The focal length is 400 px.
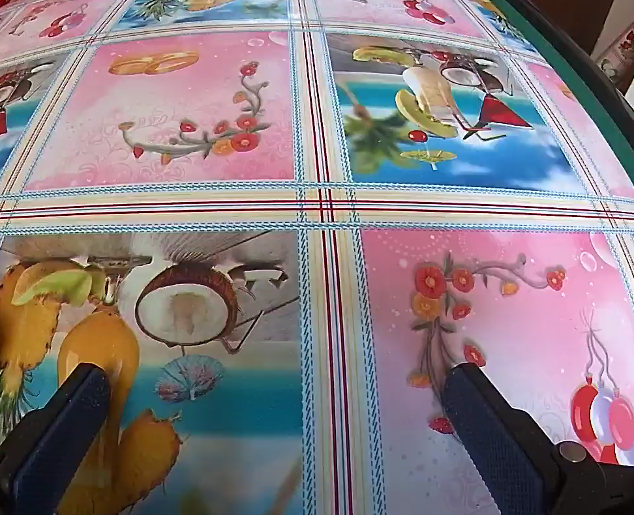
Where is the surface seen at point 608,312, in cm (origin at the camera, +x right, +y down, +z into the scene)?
(12.0, 2.2, 13.1)

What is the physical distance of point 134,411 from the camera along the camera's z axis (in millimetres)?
102

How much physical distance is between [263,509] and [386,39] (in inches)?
9.92

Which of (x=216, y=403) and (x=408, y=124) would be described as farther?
(x=408, y=124)

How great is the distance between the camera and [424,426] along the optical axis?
10.7 centimetres

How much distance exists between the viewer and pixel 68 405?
78 millimetres

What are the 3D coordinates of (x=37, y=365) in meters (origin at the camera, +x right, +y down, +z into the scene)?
(-0.090, 0.036, 0.104)

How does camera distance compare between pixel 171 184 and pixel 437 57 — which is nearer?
pixel 171 184

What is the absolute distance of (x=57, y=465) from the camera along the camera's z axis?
66mm

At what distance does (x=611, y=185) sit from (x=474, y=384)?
16.1cm

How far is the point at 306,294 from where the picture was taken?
0.128m

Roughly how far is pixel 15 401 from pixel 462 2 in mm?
402

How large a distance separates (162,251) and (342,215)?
66 mm

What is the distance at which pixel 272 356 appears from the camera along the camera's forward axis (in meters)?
0.116

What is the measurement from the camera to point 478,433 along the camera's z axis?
0.288 ft

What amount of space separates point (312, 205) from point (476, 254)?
2.53 inches

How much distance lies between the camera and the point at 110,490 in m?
0.087

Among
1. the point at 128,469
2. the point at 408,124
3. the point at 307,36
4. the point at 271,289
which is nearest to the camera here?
the point at 128,469

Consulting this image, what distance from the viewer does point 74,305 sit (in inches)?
4.63

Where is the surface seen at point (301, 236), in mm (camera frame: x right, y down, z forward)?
(-5, -7, 140)

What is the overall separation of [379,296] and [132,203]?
98 millimetres

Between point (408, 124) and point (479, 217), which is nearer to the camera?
point (479, 217)

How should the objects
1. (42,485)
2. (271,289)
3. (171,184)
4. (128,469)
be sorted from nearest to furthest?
(42,485), (128,469), (271,289), (171,184)
